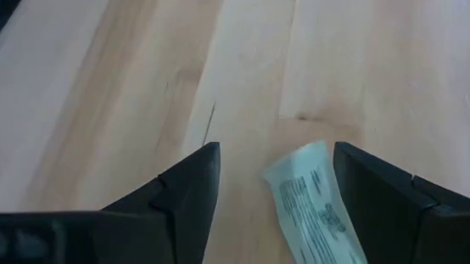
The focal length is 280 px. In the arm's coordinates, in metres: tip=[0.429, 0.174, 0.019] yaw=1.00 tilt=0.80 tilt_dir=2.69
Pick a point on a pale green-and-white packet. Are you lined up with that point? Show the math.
Pale green-and-white packet: pixel (318, 230)
Where the gripper would land, going straight down: (286, 168)
Offset right in the picture ≈ 0.012 m
Offset up in the picture ≈ -0.026 m
Picture right, in the arm's axes = (cos(yaw), sin(yaw)) = (cos(1.00), sin(1.00)) = (0.540, 0.841)
Picture up, in the arm's axes = (-sin(yaw), cos(yaw)) = (-0.841, 0.540)
Move = offset right × picture right + offset up × picture up = 0.012 × (0.540, 0.841) + (-0.026) × (-0.841, 0.540) = (0.028, -0.004) m
Goal = tip + move = (0.429, 0.174) + (0.028, -0.004) = (0.457, 0.170) m
Distance to move = √(0.028² + (-0.004)²) = 0.028 m
Lined up (within 0.02 m)? 0.028 ≥ 0.02, so no
